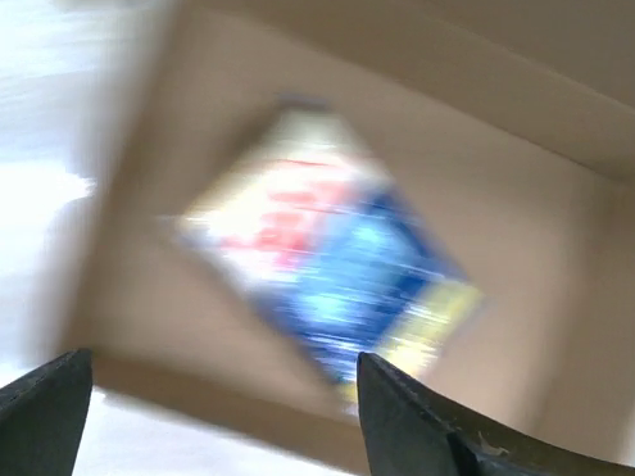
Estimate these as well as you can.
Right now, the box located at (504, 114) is 8 in from the gripper tips.
